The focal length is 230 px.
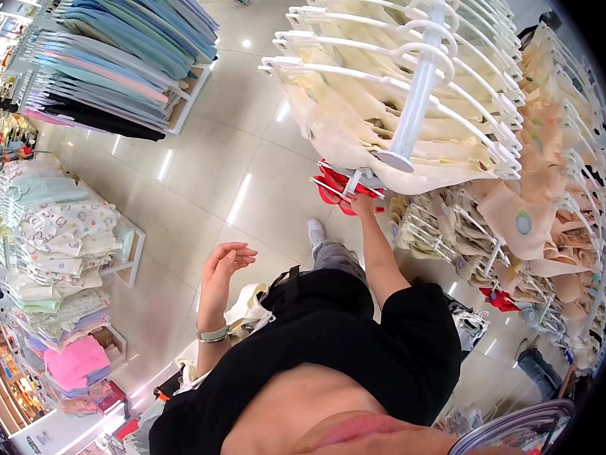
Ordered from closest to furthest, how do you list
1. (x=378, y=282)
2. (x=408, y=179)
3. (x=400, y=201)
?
(x=408, y=179), (x=378, y=282), (x=400, y=201)

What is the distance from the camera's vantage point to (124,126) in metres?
0.812

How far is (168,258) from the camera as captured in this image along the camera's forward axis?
153.0 centimetres

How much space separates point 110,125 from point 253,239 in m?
1.105

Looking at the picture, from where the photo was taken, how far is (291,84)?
8.11 inches

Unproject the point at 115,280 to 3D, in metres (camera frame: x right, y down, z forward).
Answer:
(-1.692, 0.503, 1.577)

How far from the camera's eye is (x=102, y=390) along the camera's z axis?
1207 mm

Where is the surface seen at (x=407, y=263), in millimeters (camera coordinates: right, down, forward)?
(643, 217, 1317)

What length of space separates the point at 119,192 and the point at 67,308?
1129 mm

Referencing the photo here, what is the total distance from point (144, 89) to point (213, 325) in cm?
111.3

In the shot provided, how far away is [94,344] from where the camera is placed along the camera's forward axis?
124.7 centimetres

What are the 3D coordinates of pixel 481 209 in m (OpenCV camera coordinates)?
(0.367, -0.035, 0.370)

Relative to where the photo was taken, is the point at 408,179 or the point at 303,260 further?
the point at 303,260

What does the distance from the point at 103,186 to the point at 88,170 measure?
364 mm

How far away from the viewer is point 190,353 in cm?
48.4

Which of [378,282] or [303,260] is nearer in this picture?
[378,282]

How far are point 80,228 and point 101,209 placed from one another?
217 millimetres

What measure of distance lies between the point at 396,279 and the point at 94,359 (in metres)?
2.300

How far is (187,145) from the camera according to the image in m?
1.394

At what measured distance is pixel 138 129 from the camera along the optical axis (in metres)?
0.904

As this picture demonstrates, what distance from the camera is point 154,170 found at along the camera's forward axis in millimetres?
1529

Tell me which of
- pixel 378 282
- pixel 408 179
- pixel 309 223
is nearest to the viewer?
pixel 408 179
